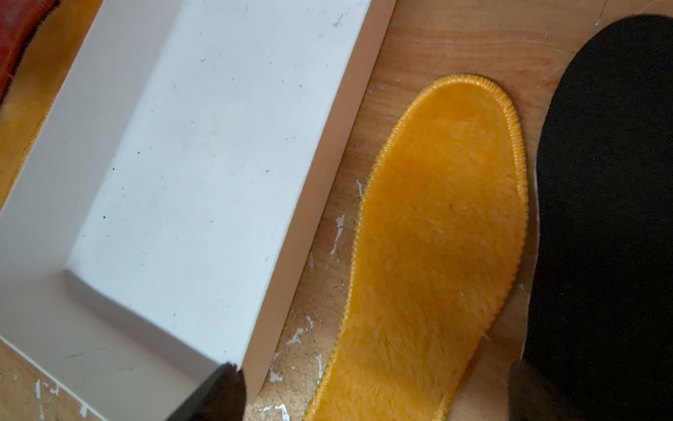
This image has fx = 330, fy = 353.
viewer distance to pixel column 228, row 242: 20.5 cm.
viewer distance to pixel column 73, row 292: 24.2 cm.
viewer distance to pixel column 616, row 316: 12.5 cm.
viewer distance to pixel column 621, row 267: 12.7 cm.
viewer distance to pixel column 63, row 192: 23.7 cm.
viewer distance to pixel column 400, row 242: 16.7 cm.
